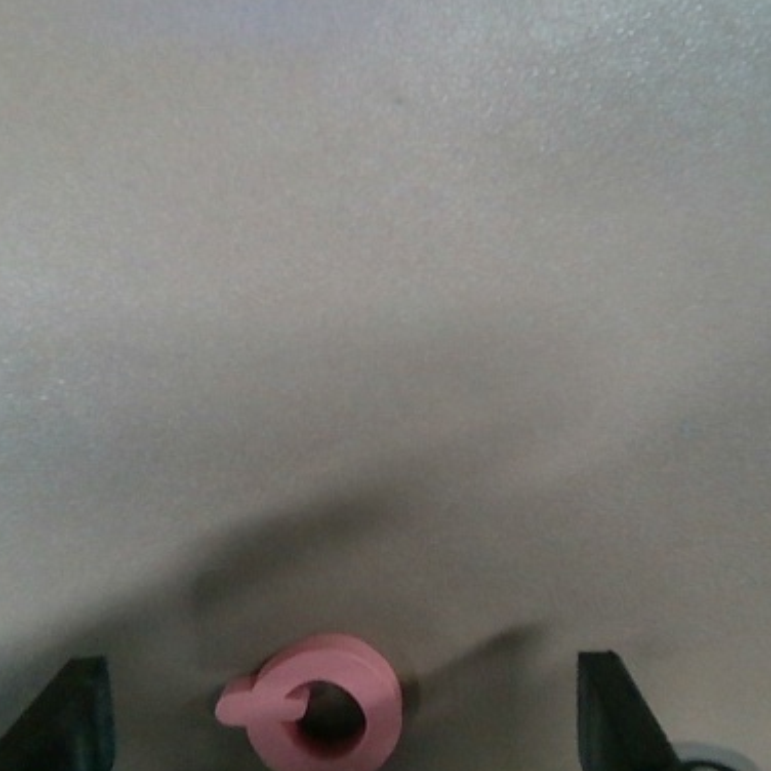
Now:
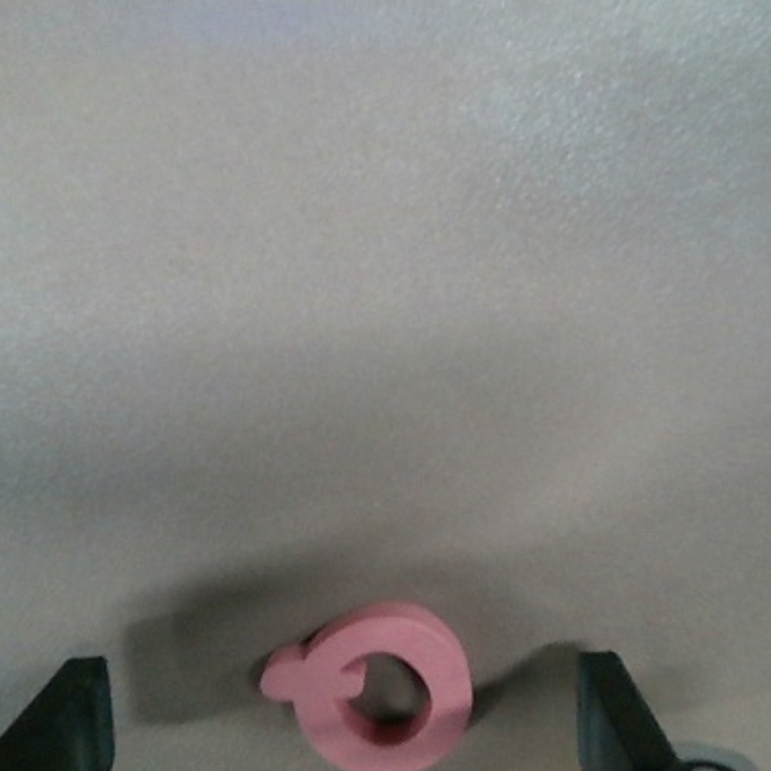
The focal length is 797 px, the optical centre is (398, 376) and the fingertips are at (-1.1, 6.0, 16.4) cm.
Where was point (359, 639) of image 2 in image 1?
[301, 669]
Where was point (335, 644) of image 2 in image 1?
[279, 675]
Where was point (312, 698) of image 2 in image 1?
[261, 722]
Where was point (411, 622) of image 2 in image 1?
[347, 654]
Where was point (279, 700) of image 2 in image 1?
[233, 725]
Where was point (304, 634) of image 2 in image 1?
[253, 666]
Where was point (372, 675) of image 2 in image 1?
[314, 699]
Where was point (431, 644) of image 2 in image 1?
[366, 674]
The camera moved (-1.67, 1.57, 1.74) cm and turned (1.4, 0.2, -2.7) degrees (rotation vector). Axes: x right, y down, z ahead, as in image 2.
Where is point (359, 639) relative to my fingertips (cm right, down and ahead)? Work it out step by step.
In image 1: (301, 669)
Lens distortion: small
Without the rotation = (301, 669) rotated by (-1.4, -0.2, 2.7) degrees = (283, 686)
Parallax in x = 283 - 359 = -76 px
Pixels from centre = 283 - 398 = -115 px
Depth = (focal length * move right - pixels from centre * move ahead) / parallax = (797 * (-1.67) - (-115) * 1.74) / (-76) = (-1330.99 - (-200.1)) / (-76) = -1130.89 / (-76) = 14.9 cm
Right of the camera = (x - centre x) * depth / focal length = (359 - 398) * 14.9 / 797 = -0.7 cm
Down from the camera = (y - centre y) * depth / focal length = (639 - 376) * 14.9 / 797 = 4.9 cm
Offset = (right, down, depth) - fingertips = (-0.7, 4.9, 14.9) - (-1.1, 6.0, 16.4) = (0.4, -1.1, -1.5) cm
Would closing now pinch that exact spot? maybe
